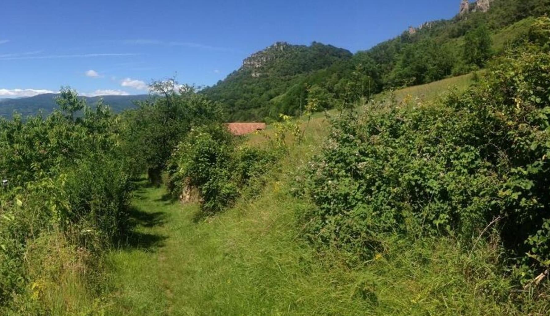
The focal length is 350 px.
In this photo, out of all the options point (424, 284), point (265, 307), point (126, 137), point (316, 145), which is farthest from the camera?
point (126, 137)

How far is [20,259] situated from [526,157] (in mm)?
6431

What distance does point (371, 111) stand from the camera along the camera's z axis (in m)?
6.29

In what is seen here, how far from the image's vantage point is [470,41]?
141 ft

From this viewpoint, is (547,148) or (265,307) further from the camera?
(265,307)

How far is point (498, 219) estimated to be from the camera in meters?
3.56

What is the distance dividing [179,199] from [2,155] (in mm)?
6024

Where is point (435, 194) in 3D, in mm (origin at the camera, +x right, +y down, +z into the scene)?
(1947, 446, 4248)

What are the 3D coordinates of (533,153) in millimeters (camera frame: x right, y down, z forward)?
(2360, -45, 3192)

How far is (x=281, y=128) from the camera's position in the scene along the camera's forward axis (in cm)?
983

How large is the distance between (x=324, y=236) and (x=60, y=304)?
348 centimetres

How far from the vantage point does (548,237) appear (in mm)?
2929

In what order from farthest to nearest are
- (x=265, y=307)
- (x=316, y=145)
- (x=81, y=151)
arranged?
(x=81, y=151) → (x=316, y=145) → (x=265, y=307)

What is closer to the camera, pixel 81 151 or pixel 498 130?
pixel 498 130

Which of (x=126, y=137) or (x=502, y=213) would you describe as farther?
(x=126, y=137)

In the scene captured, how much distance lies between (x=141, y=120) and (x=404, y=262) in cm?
1845

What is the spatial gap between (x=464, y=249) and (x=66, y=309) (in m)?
4.77

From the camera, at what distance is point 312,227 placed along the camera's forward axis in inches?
204

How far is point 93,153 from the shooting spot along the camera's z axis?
9690mm

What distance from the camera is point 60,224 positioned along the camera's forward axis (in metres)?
6.30

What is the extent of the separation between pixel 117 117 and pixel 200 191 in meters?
24.6

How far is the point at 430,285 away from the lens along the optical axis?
11.4 feet

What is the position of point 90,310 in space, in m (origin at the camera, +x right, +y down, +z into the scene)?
(-2.34, 1.94, 4.44)
